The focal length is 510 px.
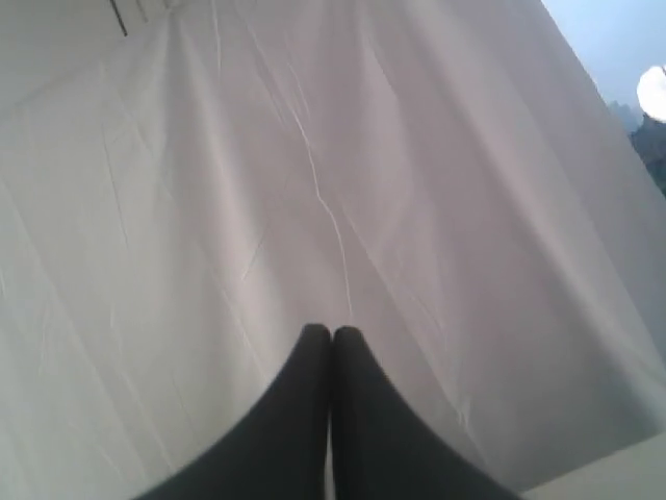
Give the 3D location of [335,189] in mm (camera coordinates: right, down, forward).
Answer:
(5, -66, 863)

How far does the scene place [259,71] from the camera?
35.69 inches

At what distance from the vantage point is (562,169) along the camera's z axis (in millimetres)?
786

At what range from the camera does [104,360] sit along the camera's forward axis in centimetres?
92.4

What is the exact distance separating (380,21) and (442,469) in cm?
88.2

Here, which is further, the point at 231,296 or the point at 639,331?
the point at 231,296

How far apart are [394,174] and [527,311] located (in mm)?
298

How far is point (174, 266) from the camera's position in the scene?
0.910m

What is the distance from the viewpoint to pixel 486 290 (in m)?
0.806

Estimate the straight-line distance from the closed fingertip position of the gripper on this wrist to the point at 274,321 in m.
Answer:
0.759

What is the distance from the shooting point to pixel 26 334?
957mm

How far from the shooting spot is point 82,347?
0.935m

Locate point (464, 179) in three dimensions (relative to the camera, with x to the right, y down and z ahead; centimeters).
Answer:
(21.2, -7.7, 82.2)

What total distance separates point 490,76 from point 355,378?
80.5cm

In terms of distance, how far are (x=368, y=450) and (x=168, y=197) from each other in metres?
0.907

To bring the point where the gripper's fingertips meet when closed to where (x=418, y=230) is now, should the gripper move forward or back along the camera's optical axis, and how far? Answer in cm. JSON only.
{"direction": "forward", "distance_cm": 71.0}

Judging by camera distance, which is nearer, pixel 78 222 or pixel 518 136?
pixel 518 136

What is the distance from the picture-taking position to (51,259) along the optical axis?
3.153 ft

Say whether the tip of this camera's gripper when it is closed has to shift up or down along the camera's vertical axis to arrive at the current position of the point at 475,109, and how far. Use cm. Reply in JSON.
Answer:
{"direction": "up", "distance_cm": 21.8}

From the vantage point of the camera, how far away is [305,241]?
86.5cm

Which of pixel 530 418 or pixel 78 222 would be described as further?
pixel 78 222

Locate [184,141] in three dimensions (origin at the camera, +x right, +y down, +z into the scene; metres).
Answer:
(-0.266, -0.156, 0.925)

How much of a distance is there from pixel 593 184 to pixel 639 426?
35.8cm

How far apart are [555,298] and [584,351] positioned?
87 mm

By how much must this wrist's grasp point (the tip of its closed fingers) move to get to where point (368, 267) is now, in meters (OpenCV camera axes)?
(0.061, 0.032, 0.720)
